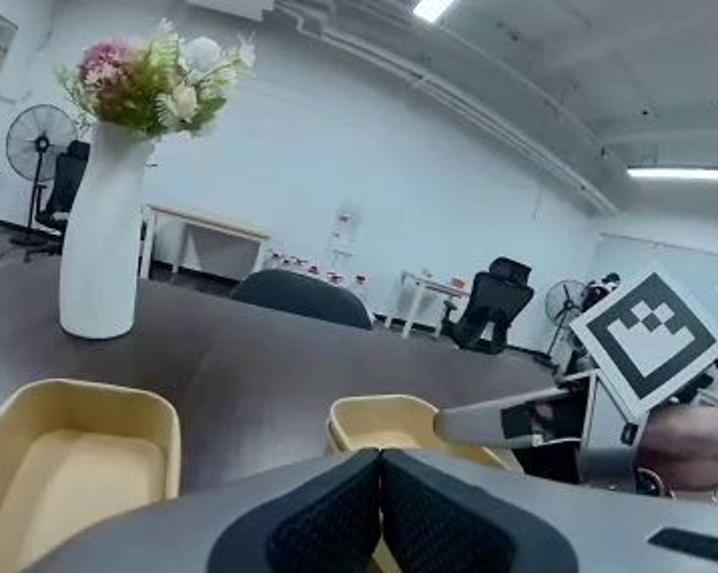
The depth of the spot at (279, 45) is 8.8 feet.
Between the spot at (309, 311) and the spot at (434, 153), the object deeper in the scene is the spot at (434, 153).
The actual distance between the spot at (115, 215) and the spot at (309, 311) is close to 2.0 feet.
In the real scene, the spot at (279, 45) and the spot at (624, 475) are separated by 12.4 feet, point to point.
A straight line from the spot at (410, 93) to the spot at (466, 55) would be 2.6 feet long.
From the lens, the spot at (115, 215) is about 0.9 feet away.
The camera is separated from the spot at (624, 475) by 0.4 feet.
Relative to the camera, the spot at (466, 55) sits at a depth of 9.3 feet.
